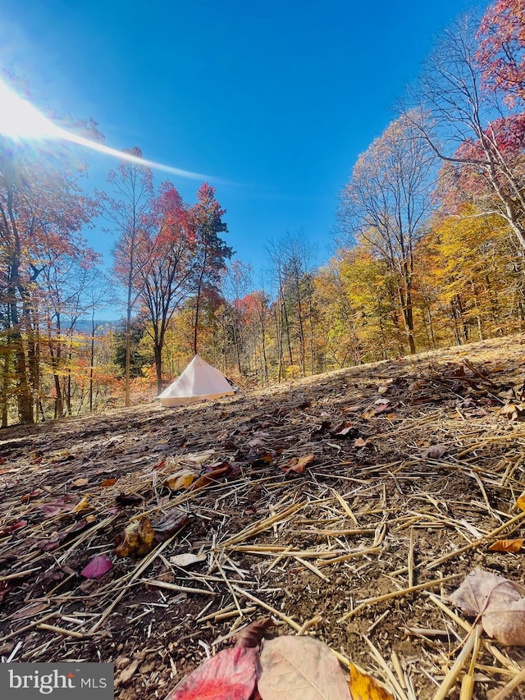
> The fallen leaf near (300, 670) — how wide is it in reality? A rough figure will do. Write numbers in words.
three inches
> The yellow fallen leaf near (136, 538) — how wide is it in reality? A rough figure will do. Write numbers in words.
three inches
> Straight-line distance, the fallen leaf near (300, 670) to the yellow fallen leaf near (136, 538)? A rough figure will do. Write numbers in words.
twelve inches
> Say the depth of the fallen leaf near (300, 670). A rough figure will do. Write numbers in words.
twelve inches
